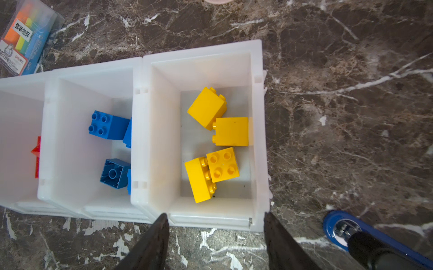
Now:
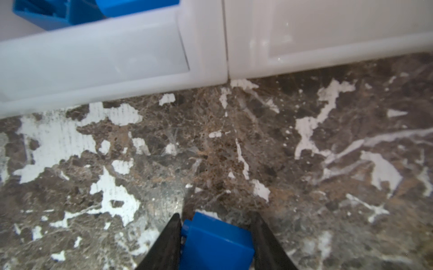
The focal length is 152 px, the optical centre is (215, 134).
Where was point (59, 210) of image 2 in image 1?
[98, 251]
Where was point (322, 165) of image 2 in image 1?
[210, 254]
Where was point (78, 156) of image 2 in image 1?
[111, 228]
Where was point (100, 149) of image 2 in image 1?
[120, 227]
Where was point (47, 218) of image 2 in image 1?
[92, 254]
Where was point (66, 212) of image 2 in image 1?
[101, 253]
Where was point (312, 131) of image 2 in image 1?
[207, 238]
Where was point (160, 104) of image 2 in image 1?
hidden
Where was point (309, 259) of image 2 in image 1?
out of view
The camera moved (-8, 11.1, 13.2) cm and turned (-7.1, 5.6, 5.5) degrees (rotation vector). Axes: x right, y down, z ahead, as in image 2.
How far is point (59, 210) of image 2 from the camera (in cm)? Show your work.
Match in image 1: (98, 251)
Lens distortion: small, but non-square pixels can throw off triangulation
Depth by eye: about 11.1 cm
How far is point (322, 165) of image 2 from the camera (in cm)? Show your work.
Match in image 1: (210, 254)
Lens distortion: small, but non-square pixels can throw off triangulation
Depth by eye: about 9.2 cm
